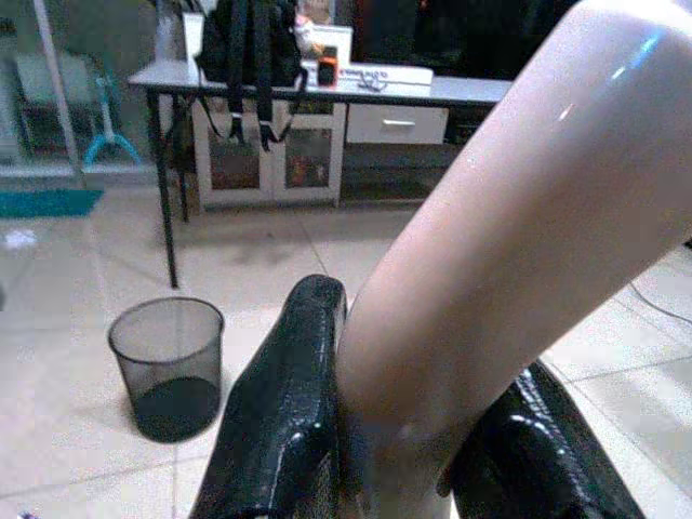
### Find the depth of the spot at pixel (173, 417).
91.1 cm

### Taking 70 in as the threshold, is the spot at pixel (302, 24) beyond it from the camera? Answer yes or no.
no

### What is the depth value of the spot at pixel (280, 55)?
117.7 cm

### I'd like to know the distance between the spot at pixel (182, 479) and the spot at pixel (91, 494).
16.1 cm

